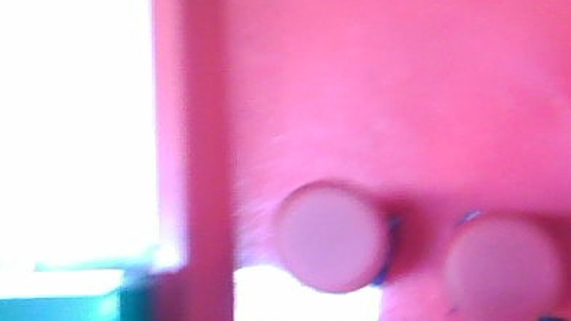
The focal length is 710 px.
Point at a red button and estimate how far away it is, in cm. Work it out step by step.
Location: (330, 227)
Opposite edges: (276, 237), (388, 237)
Size in pixels = 388 - 276 = 112 px
Actual size ≈ 3.5 cm
Depth = focal length * actual size / size in pixels = 710 * 3.5 / 112 = 22.2 cm
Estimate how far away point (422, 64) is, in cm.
30.6
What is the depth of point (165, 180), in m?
0.28
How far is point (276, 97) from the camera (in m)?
0.31
